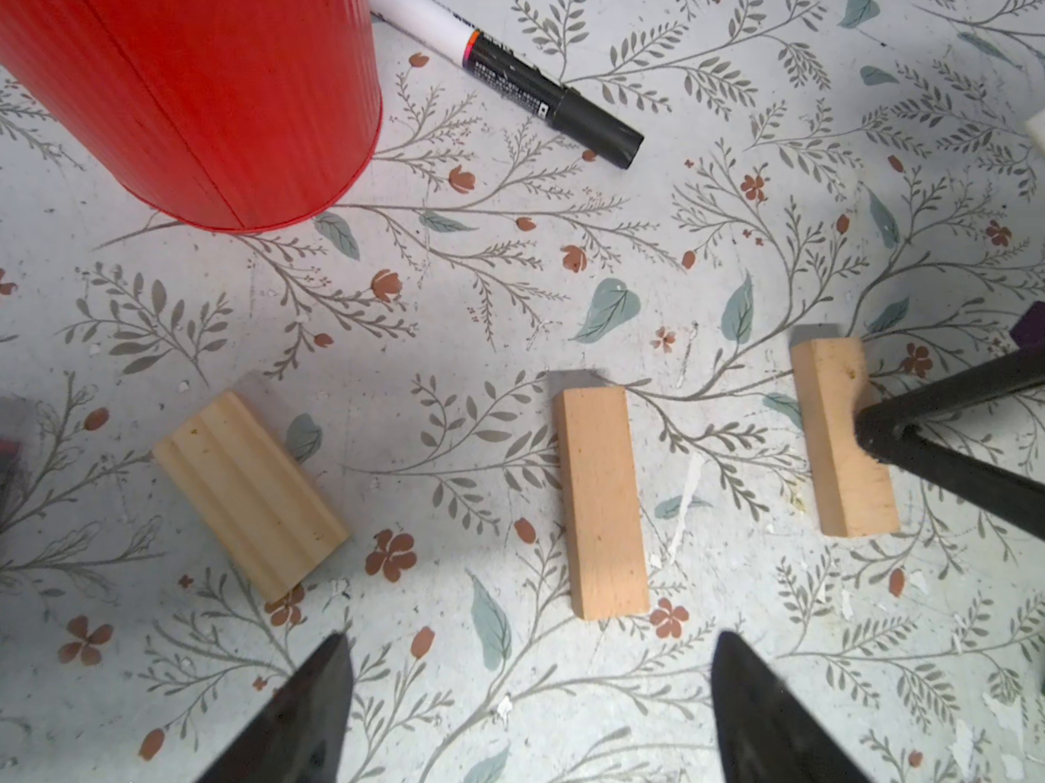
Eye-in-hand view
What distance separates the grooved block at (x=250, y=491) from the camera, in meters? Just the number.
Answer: 0.163
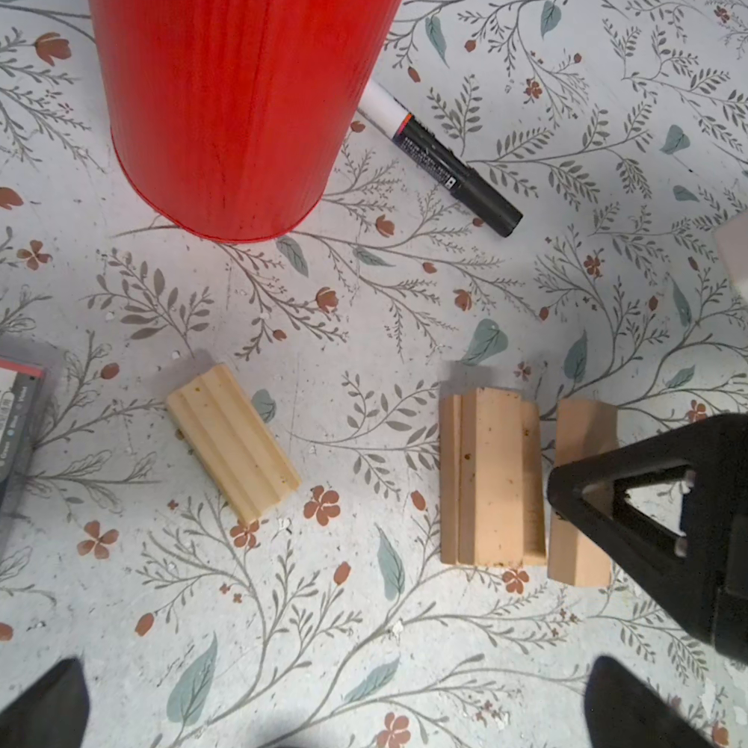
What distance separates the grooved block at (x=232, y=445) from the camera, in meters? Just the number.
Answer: 0.209
